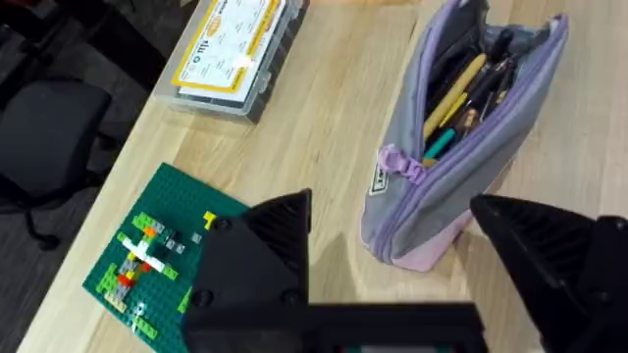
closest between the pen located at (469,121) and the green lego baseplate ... the pen
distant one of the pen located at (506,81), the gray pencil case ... the pen
